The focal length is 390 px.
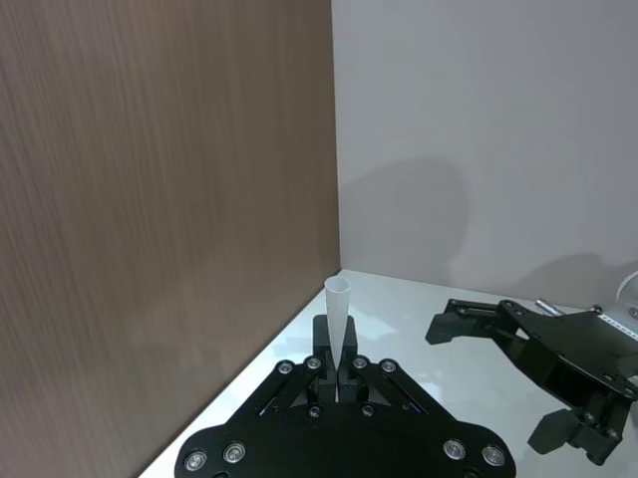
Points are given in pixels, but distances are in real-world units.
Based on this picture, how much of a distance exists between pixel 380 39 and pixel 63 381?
64.5cm

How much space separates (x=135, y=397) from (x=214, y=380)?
13.9 cm

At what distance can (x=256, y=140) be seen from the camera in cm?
53.7

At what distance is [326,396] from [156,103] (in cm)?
34.0

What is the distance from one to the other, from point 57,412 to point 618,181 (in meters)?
0.774

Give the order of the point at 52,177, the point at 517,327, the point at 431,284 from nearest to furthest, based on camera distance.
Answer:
1. the point at 517,327
2. the point at 52,177
3. the point at 431,284

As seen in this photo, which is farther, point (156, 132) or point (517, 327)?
point (156, 132)

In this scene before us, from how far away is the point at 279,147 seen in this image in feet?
1.940

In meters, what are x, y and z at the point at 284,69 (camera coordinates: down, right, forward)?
(-0.249, -0.048, 0.567)

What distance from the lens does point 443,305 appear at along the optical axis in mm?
760

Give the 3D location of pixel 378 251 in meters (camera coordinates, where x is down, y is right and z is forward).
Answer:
(0.022, 0.128, 0.835)

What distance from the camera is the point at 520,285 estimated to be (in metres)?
0.731

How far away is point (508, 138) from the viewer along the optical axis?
0.633 meters

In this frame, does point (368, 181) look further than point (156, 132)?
Yes

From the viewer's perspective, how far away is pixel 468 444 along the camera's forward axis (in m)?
0.122

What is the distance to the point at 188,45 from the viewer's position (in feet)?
1.334

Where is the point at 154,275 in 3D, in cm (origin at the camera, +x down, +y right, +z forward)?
(3.7, -17.5, 41.7)

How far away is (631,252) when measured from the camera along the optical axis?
62.9 cm

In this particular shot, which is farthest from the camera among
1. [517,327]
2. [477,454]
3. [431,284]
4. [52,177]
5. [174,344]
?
[431,284]

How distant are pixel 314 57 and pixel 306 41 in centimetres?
3.4

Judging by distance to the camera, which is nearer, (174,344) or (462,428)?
(462,428)

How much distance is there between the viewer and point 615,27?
519 millimetres

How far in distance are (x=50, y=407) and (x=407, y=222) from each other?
0.627 metres
